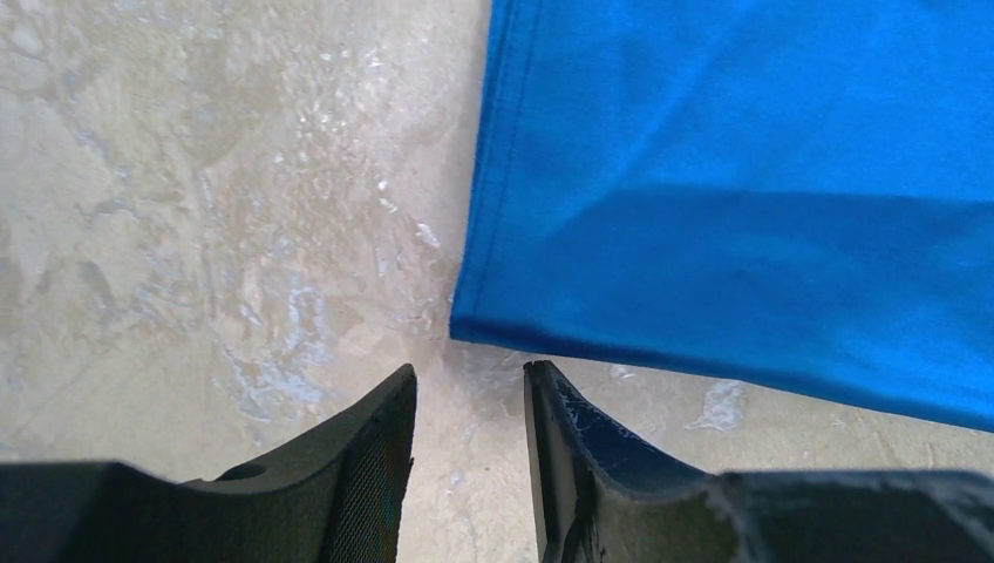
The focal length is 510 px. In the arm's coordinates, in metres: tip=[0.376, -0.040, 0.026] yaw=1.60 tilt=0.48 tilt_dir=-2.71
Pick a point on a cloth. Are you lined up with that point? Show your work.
Cloth: pixel (733, 210)
Spot straight below the gripper: (488, 349)
Error right in the picture ≈ 0.065 m
Error up in the picture ≈ 0.047 m
Picture right, in the arm's axes = (cos(yaw), sin(yaw)) = (cos(1.60), sin(1.60)) = (-0.029, 1.000)
Picture up, in the arm's axes = (-sin(yaw), cos(yaw)) = (-1.000, -0.029)
Move = error right × picture right + error up × picture up = 0.065 × (-0.029, 1.000) + 0.047 × (-1.000, -0.029) = (-0.049, 0.064) m
New position = tip + move = (0.376, -0.040) + (-0.049, 0.064) = (0.327, 0.024) m
Length of the move = √((-0.049)² + 0.064²) = 0.081 m
Lined up (within 0.02 m)? 0.081 ≥ 0.02, so no
